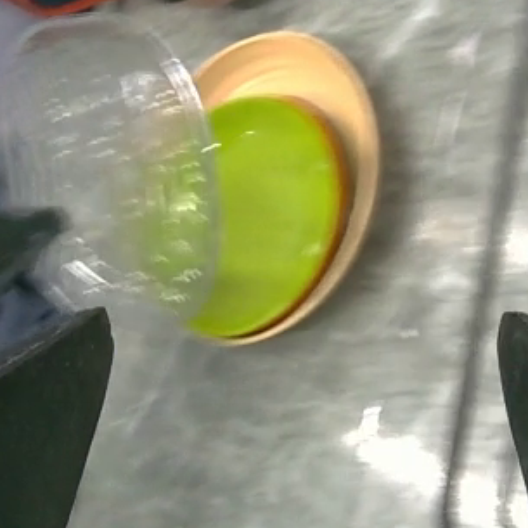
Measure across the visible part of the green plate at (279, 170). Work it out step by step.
Physical size ≈ 13.9 cm
Edges: (260, 328), (281, 99)
Size in the image = √((281 − 260)² + (328 − 99)²) = 230 px
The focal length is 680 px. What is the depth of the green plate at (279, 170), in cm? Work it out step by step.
Depth = focal length × physical size ÷ size in the image = 680 × 13.9 ÷ 230 = 41.1 cm
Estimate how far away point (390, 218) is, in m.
0.391
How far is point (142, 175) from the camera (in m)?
0.335
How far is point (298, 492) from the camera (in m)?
0.396
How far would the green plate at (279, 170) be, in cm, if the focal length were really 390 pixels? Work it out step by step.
Depth = focal length × physical size ÷ size in the image = 390 × 13.9 ÷ 230 = 23.6 cm
